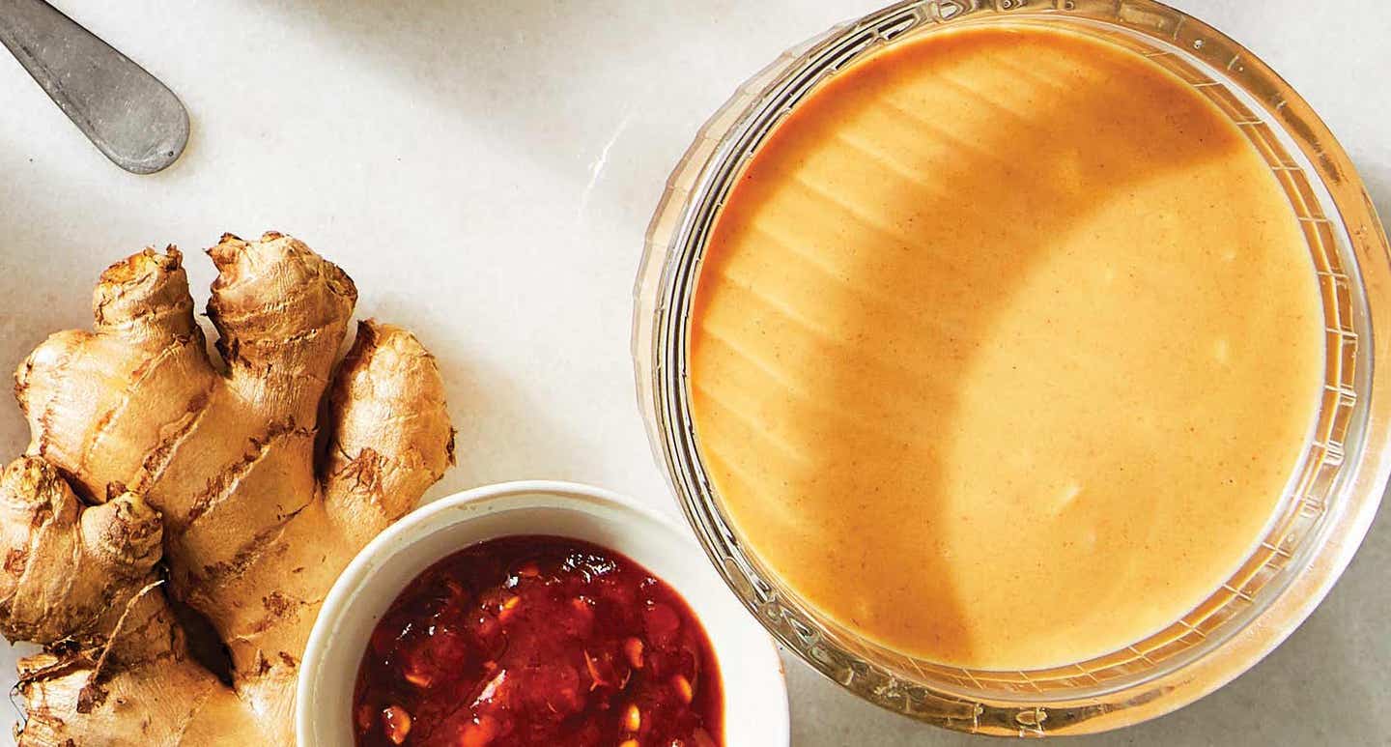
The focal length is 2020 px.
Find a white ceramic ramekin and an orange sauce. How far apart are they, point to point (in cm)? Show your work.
White ceramic ramekin: at (558, 519), depth ≈ 30.2 cm
Orange sauce: at (1007, 348), depth ≈ 28.3 cm
Offset across the image ≈ 6.9 cm
Depth offset = 30.2 − 28.3 = 1.9 cm
Distance = √(offset across the image² + depth offset²) = √(6.9² + 1.9²) = 7.2 cm
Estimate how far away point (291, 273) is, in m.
0.302
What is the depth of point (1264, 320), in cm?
28.6
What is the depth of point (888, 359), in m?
0.283
